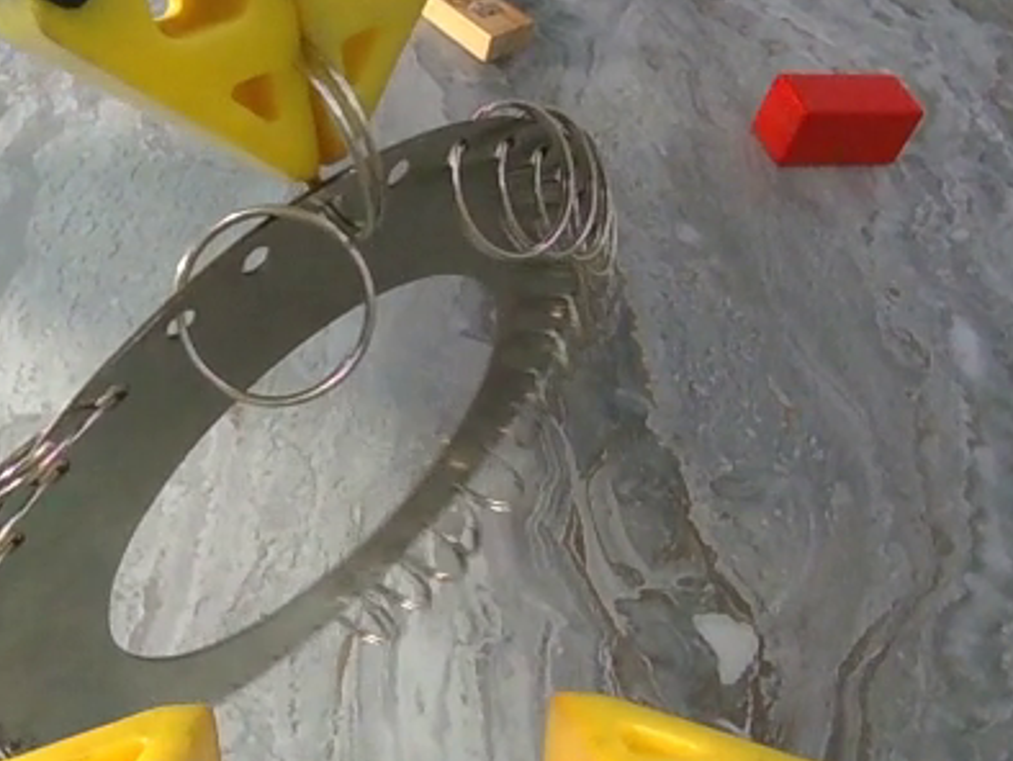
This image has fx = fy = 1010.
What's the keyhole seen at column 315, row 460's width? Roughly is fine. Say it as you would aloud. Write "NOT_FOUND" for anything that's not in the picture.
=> NOT_FOUND
